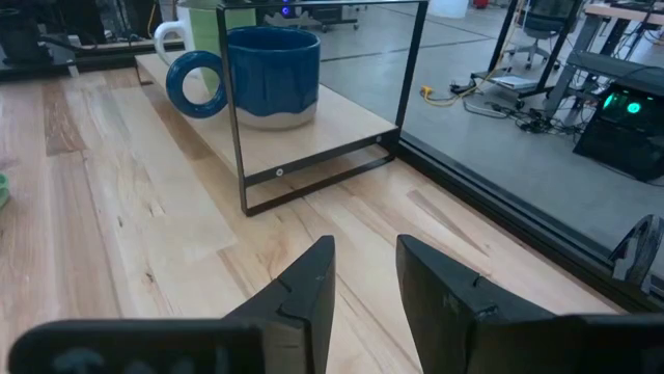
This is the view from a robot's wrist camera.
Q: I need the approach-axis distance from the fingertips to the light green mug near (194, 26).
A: 31.7 cm.
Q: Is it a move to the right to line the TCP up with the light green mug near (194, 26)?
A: No.
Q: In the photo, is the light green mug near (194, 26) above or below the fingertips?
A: Above.
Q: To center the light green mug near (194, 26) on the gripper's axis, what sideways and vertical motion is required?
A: 16.6 cm to the left / 9.4 cm up.
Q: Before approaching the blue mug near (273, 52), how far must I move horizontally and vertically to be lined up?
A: 6.8 cm to the left / 6.4 cm up.
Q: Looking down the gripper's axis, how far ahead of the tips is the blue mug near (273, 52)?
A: 25.3 cm.
